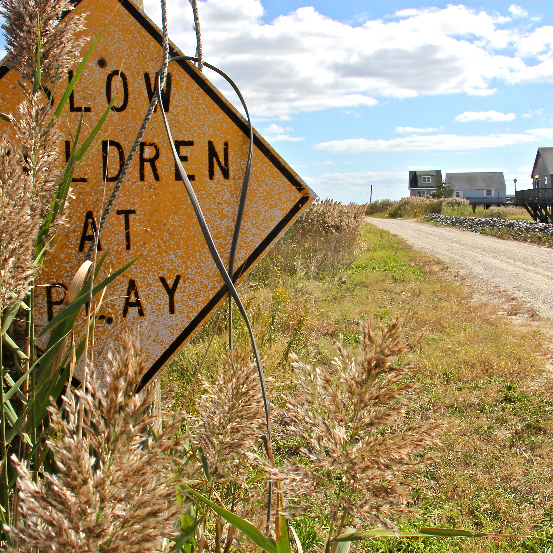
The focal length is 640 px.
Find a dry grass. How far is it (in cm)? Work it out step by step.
Location: (355, 434)
Endpoints: (327, 549), (370, 325)
Size in pixels = sqrt((370 - 327)^2 + (549 - 325)^2) = 228 px
Physical size: about 34.2 cm
Distance from the camera = focal length * physical size / size in pixels = 640 * 34.2 / 228 = 96.0 cm
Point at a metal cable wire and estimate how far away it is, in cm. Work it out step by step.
Location: (223, 268)
Endpoints: (184, 55), (266, 526)
Size in pixels = sqrt((266 - 184)^2 + (526 - 55)^2) = 478 px
Physical size: about 80.3 cm
Distance from the camera = focal length * physical size / size in pixels = 640 * 80.3 / 478 = 107.5 cm
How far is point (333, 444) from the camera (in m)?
0.958
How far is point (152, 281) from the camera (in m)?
1.213
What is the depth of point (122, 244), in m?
1.210
